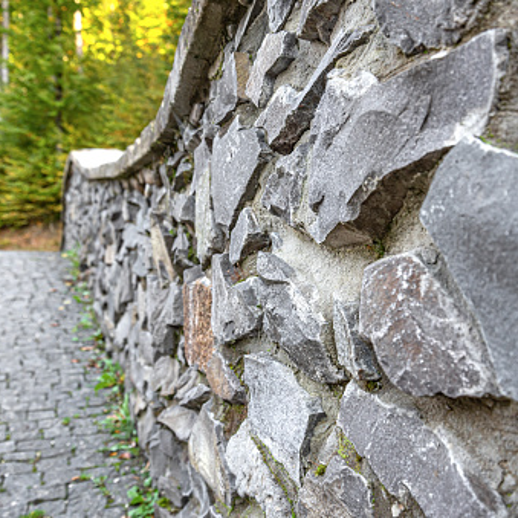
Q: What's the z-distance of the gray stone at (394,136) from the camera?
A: It's about 56.3 centimetres away.
